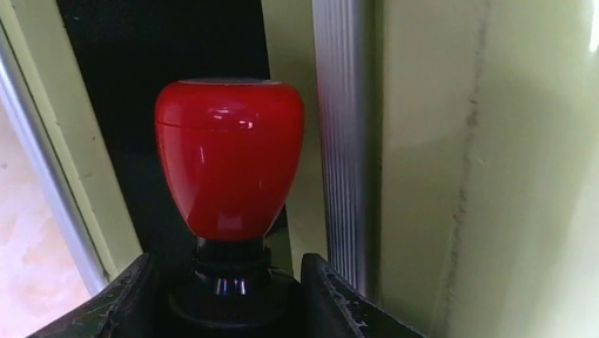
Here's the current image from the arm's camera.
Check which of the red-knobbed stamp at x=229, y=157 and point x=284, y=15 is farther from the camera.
point x=284, y=15
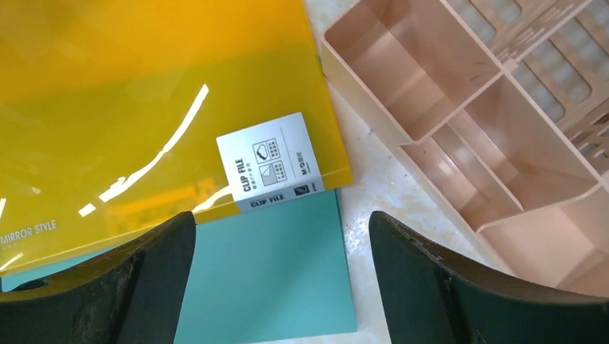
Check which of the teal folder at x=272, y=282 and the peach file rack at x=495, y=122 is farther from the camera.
teal folder
